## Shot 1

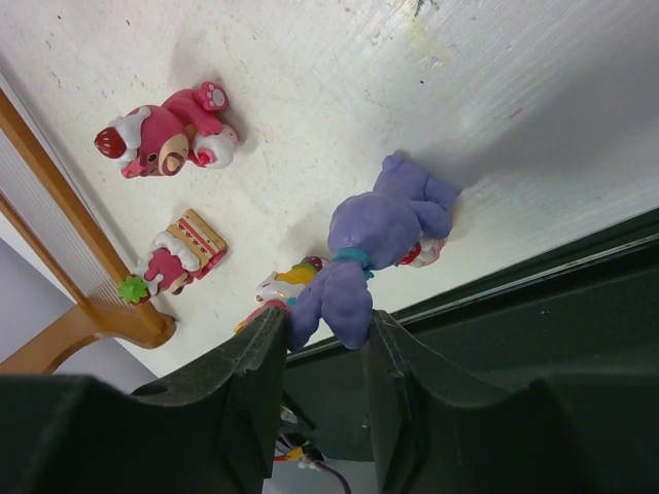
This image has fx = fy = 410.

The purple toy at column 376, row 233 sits 5.3 inches from the camera.
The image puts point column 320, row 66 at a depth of 6.7 inches.
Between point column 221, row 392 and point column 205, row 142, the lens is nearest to point column 221, row 392.
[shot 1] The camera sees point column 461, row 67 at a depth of 5.6 inches.
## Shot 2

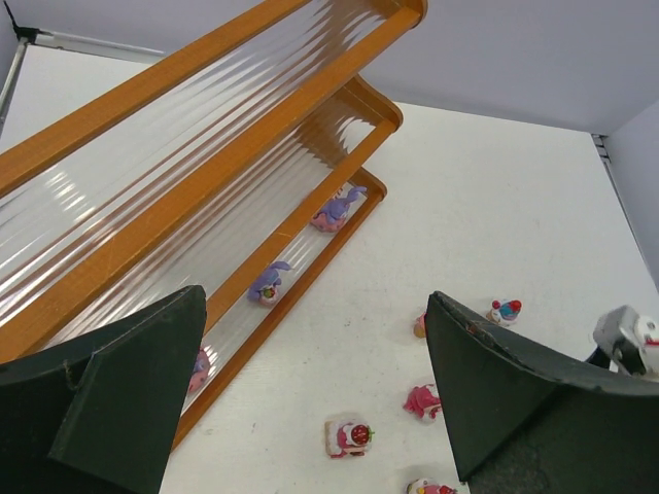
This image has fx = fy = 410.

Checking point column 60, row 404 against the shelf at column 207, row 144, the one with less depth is point column 60, row 404.
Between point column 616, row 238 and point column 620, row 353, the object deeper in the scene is point column 616, row 238.
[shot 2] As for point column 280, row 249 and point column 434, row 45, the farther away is point column 434, row 45.
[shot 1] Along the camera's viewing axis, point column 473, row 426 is 1.6 inches out.
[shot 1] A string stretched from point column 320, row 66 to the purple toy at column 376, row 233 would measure 3.2 inches.
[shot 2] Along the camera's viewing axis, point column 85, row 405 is 3.0 inches out.
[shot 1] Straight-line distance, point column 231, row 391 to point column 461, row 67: 5.1 inches.
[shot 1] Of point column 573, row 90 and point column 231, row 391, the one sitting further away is point column 573, row 90.
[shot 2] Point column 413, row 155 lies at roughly 28.9 inches from the camera.
